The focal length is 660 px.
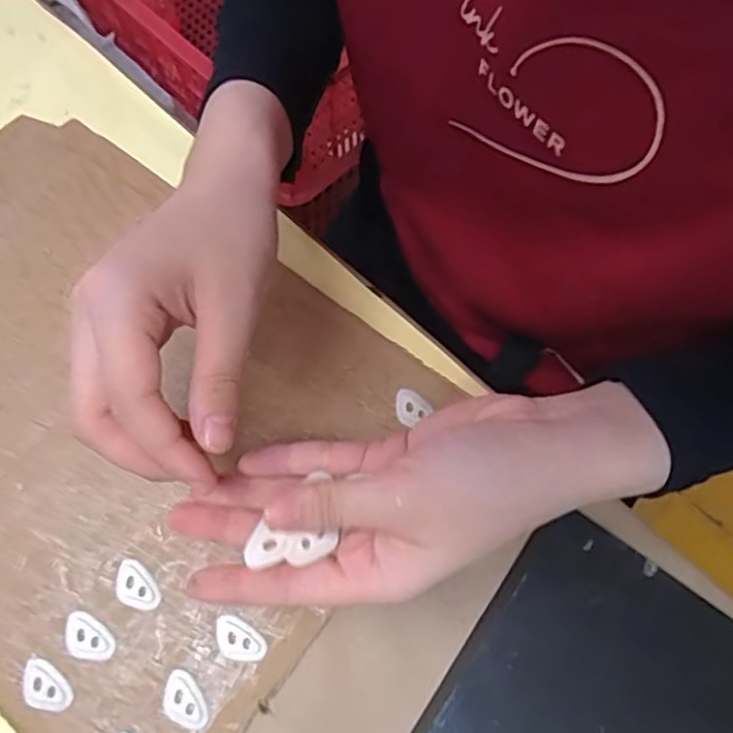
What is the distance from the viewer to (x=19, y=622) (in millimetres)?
303

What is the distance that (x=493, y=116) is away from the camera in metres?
0.307

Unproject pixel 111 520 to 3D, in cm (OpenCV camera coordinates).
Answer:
(-12.2, 7.4, 32.0)

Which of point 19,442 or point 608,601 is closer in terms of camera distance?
point 608,601

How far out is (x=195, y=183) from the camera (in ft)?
0.906

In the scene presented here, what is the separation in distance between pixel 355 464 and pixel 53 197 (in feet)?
0.820

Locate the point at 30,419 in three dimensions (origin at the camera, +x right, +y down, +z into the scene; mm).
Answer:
(-170, 27, 338)

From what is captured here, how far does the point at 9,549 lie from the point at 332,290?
8.03 inches

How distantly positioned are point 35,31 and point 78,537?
329 mm

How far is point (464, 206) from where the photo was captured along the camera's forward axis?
1.211ft

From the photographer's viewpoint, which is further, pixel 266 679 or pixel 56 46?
pixel 56 46

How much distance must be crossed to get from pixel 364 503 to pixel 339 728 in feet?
0.388

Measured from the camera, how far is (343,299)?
1.214 feet

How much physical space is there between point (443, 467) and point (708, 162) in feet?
0.473

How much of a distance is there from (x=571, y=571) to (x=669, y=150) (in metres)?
0.181

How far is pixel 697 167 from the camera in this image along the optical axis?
234 mm

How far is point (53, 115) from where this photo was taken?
0.402 metres

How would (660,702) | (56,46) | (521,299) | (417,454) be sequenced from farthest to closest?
(56,46) → (521,299) → (660,702) → (417,454)

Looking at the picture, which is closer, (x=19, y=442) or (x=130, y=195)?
(x=19, y=442)

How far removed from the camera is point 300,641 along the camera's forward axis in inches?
11.94

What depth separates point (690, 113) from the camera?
22.5 centimetres

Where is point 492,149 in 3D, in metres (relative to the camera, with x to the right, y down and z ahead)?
(0.063, -0.109, 0.327)

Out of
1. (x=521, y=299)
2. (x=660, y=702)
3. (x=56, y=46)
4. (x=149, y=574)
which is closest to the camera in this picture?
(x=660, y=702)
